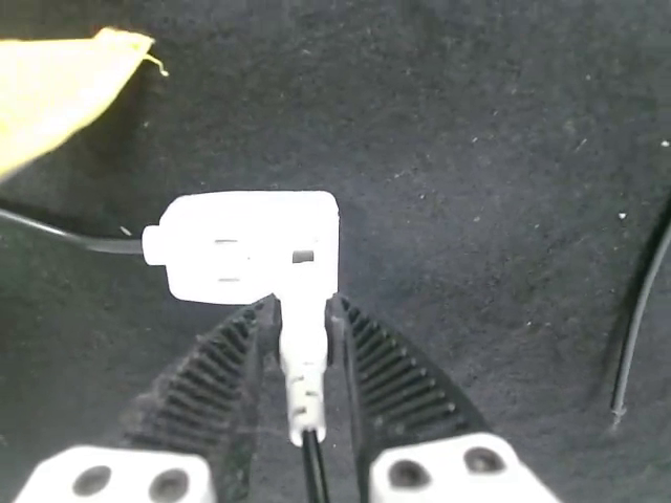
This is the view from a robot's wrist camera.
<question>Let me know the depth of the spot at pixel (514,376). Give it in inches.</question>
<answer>5.7 in</answer>
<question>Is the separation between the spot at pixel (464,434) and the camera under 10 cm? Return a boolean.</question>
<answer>true</answer>
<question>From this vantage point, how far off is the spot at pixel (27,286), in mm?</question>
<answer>139 mm</answer>
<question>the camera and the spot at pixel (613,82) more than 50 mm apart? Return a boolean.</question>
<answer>true</answer>
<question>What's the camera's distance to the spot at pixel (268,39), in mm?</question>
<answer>99 mm</answer>
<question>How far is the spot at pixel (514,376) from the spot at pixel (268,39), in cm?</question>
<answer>11.6 cm</answer>
